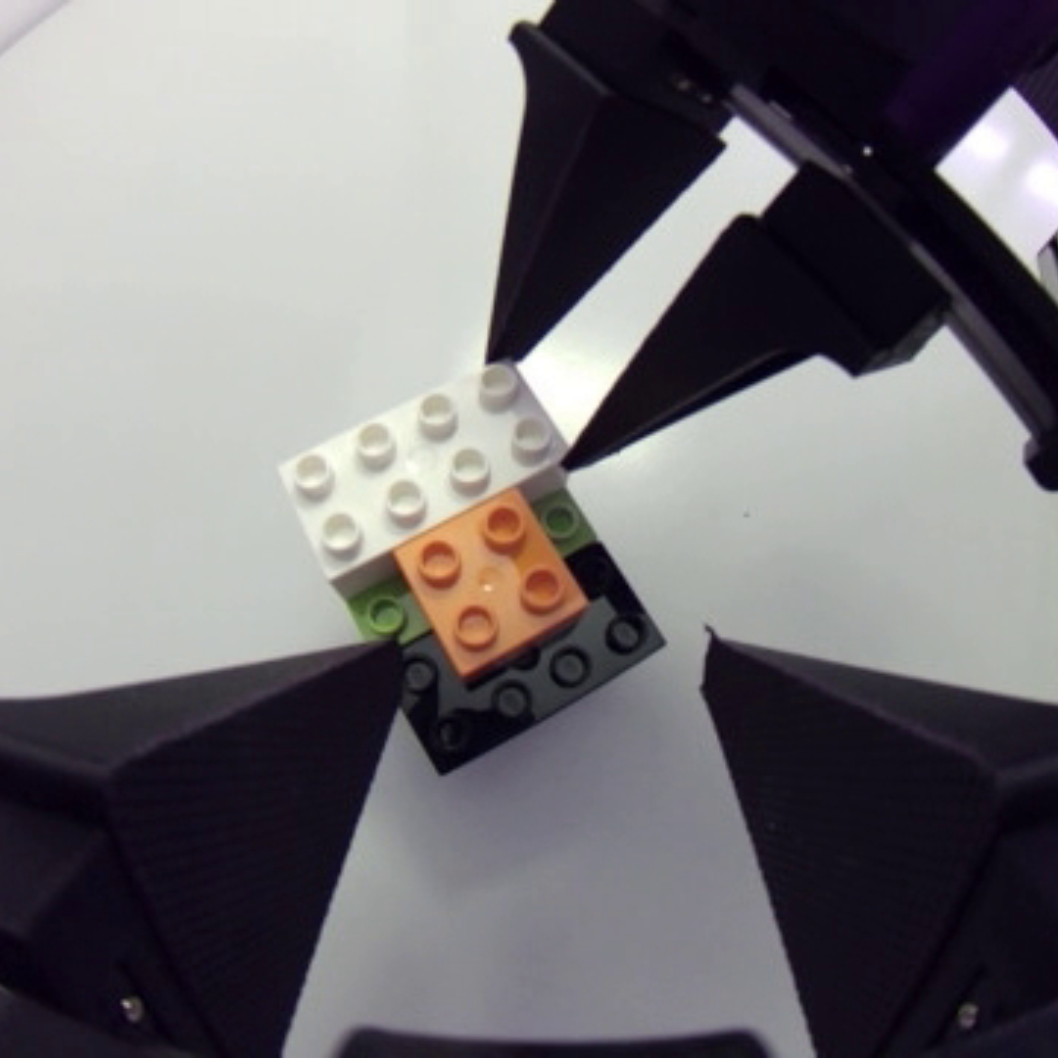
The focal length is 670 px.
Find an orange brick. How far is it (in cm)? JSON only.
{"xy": [483, 568], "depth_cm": 14.0}
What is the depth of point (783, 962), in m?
0.17
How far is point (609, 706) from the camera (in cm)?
20.0
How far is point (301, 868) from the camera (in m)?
0.08
